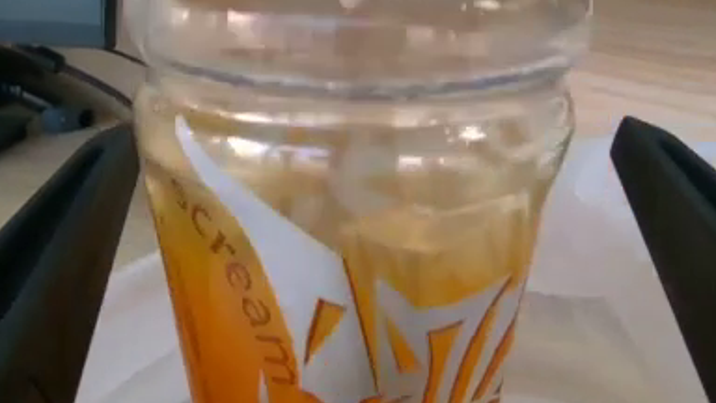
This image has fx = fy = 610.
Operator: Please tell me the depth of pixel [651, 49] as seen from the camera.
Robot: Approximately 14.5 inches.
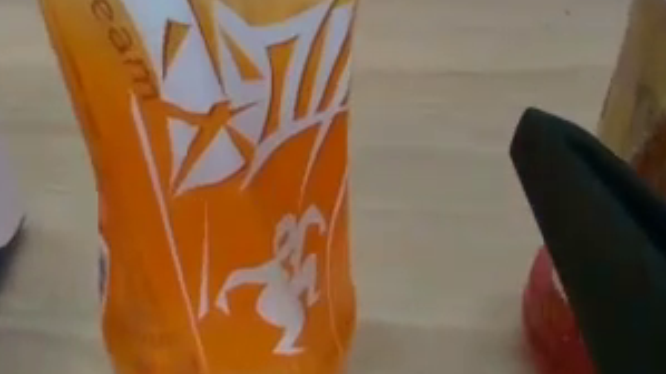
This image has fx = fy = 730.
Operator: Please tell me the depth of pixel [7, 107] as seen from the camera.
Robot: Approximately 12.1 inches.
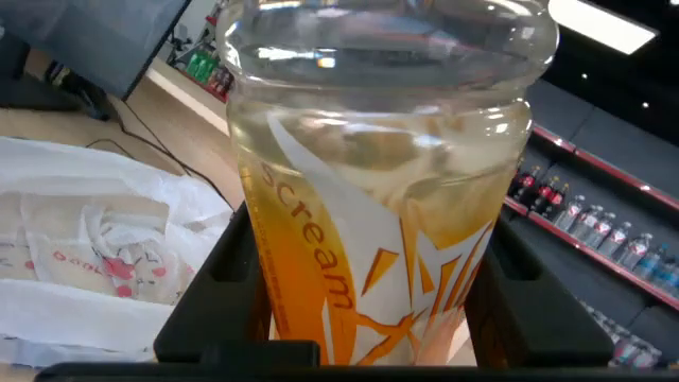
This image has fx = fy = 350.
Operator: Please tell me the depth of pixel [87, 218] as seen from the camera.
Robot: Approximately 16.2 inches.
